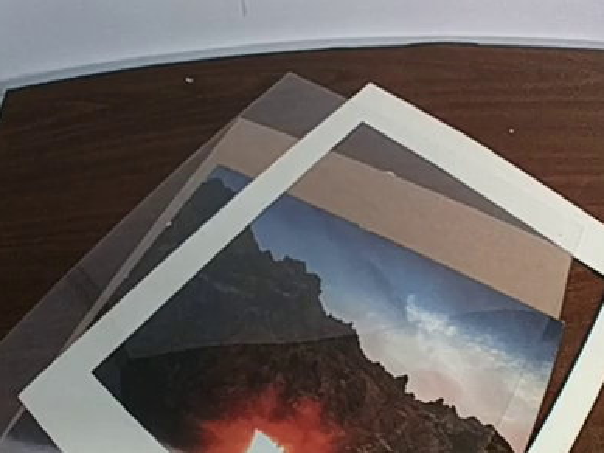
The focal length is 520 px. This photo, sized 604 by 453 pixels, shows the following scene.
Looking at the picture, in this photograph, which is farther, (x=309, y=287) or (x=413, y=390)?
(x=309, y=287)

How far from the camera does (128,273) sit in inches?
14.25

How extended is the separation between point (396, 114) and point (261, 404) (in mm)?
283

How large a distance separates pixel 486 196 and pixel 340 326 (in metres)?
0.17

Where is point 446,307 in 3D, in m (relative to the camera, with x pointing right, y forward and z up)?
(0.101, 0.354, -0.056)

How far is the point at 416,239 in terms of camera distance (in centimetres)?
38.5

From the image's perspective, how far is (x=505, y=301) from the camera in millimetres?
357

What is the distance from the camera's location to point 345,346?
1.103 ft

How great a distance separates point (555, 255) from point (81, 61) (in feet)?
1.63

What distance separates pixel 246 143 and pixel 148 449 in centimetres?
25.7

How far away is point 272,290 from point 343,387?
8.3 cm

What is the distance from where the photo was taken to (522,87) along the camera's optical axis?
0.50 m

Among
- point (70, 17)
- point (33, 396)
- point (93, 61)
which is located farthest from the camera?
point (93, 61)

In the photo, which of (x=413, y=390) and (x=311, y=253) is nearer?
(x=413, y=390)

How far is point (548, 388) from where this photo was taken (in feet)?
1.05

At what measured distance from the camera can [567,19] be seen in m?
0.55

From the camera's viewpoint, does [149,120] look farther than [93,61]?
No

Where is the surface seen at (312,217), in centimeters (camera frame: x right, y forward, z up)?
(0.8, 39.4, 0.6)

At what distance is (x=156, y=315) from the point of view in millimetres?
344

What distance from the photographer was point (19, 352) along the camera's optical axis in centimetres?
32.2

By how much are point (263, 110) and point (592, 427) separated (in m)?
0.37

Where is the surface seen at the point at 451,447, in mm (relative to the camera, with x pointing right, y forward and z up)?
(95, 298, -137)

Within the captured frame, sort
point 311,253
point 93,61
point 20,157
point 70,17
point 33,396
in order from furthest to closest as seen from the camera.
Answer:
point 93,61 > point 70,17 > point 20,157 > point 311,253 > point 33,396
